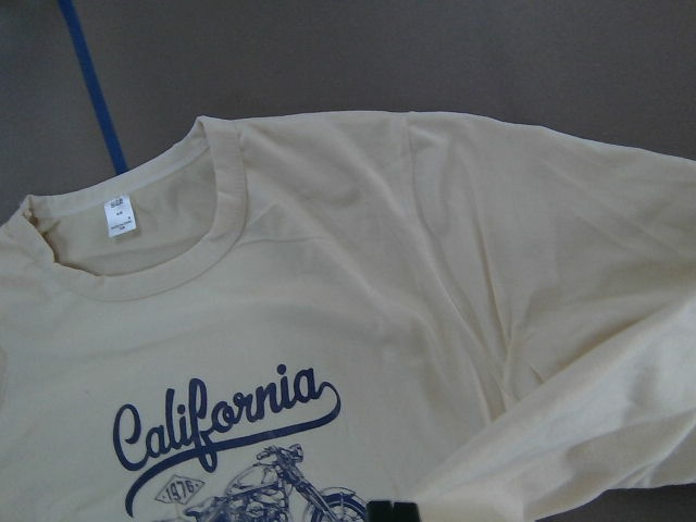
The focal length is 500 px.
Along the viewing direction, how far away is pixel 143,427 (millimeters)?
350
Say whether pixel 365,169 is located less than 620mm from the camera that shot this. Reply YES or NO.
YES
Distance of pixel 381,98 from the lens (millimeters)?
301
checking depth order, pixel 382,312 or pixel 127,467 nearer the camera?
pixel 382,312
How far away does pixel 376,30 sit from the point where this was shot (millimeters)?
299
For this image, is pixel 247,224 less than 100mm away from the camera? Reply YES or NO.
NO
